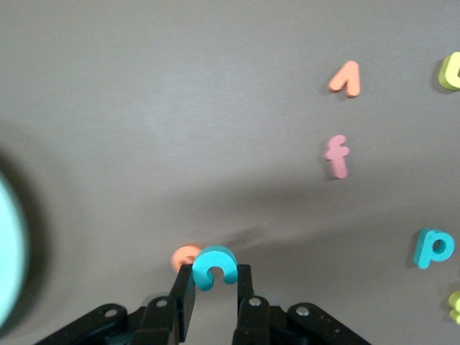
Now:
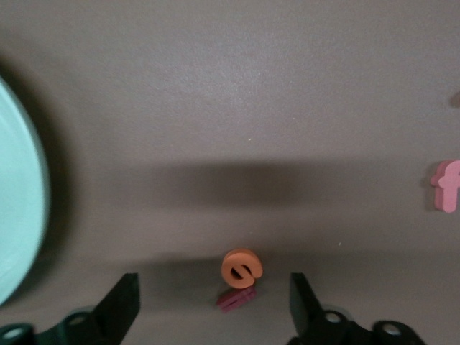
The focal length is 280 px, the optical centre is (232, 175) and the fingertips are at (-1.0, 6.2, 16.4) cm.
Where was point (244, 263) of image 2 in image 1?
[191, 256]
